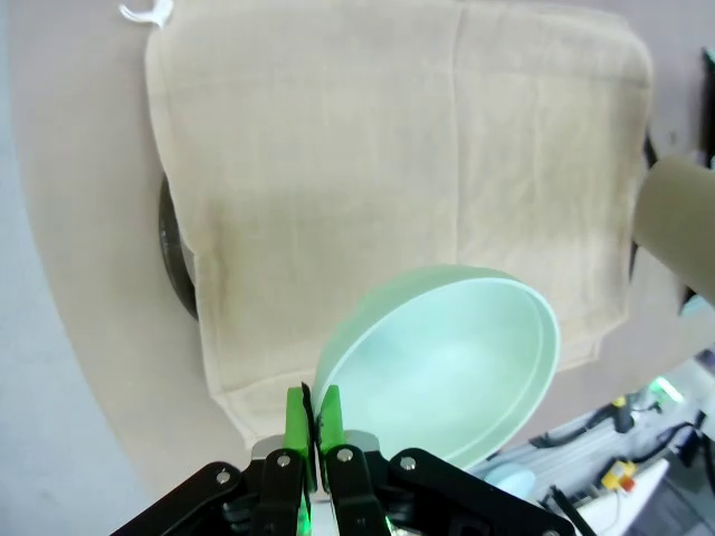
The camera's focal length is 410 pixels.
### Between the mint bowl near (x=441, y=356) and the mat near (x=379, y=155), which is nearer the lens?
the mint bowl

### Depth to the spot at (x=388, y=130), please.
10 inches

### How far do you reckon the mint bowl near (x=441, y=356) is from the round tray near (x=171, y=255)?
7 inches

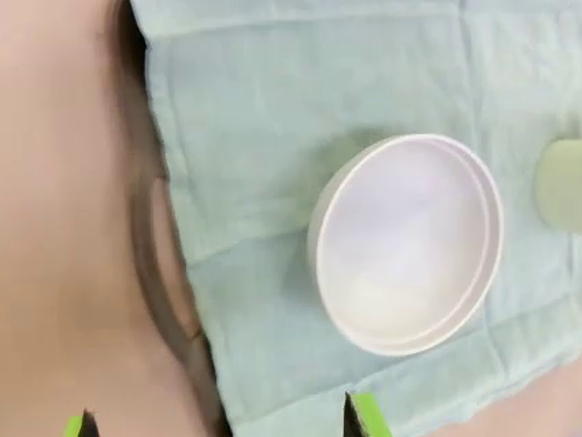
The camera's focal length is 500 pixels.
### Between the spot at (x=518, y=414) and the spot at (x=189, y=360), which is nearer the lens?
the spot at (x=189, y=360)

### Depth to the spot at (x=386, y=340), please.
10 inches

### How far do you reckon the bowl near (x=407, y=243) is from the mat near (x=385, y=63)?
4 inches

